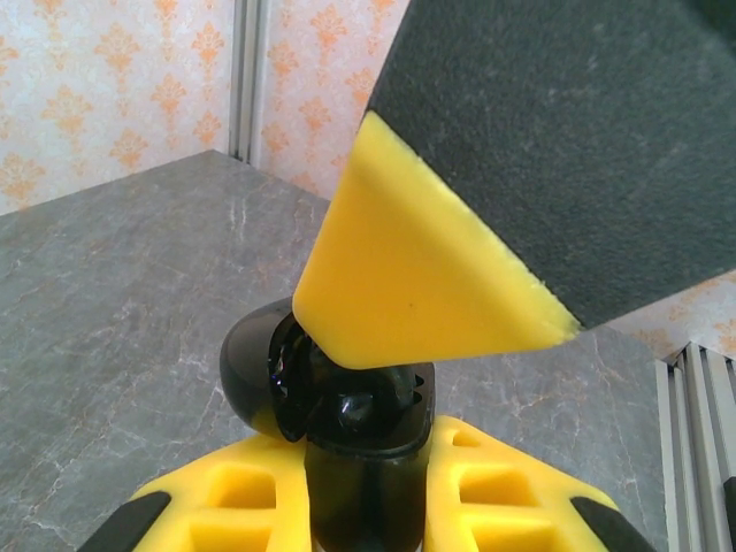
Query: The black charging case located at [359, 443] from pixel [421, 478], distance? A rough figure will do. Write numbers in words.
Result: One centimetre
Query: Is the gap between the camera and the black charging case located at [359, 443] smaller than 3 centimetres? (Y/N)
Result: N
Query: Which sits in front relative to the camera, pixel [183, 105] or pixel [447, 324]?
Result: Pixel [447, 324]
